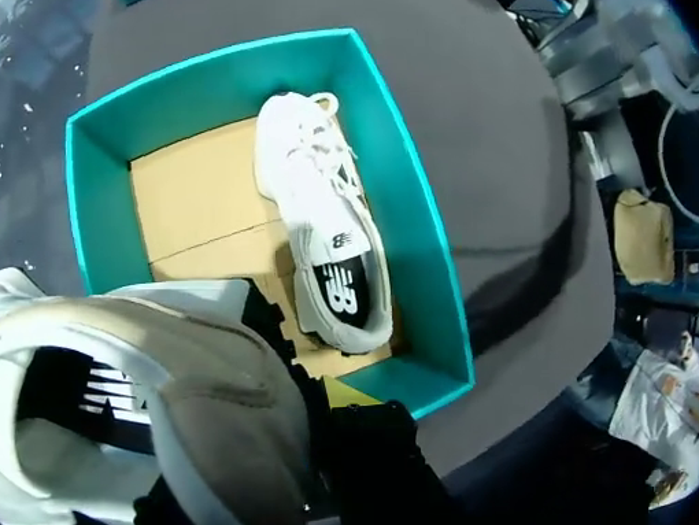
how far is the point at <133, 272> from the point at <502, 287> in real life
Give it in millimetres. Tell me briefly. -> The point at <133, 272> lies at a distance from the point at <502, 287> of about 503 mm.
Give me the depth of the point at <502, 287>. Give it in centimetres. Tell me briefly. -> From the lens, the point at <502, 287> is about 41.4 cm away.
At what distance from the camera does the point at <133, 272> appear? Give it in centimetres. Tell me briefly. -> In this image, the depth of the point at <133, 272> is roughly 25.1 cm.
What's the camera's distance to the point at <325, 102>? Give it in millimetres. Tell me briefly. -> Looking through the camera, the point at <325, 102> is about 322 mm away.
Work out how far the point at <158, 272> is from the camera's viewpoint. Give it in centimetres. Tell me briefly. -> The point at <158, 272> appears at a camera distance of 29.5 cm.
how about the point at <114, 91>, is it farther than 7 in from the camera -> yes
